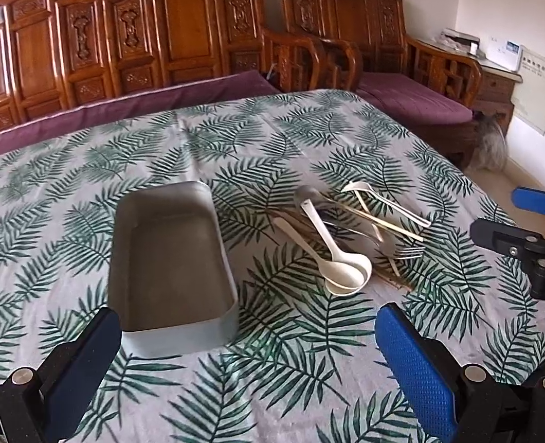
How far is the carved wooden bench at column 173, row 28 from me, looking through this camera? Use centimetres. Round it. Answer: Close to 113 centimetres.
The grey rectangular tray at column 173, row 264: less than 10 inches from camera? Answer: No
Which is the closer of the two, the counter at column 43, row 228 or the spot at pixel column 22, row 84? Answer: the counter at column 43, row 228
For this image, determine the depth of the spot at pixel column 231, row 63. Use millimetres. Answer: Depth: 1280 millimetres.
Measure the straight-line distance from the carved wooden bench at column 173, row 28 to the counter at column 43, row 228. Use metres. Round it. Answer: Somewhere around 1.12 metres.
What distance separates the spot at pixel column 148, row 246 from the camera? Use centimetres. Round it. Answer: About 38 centimetres from the camera.
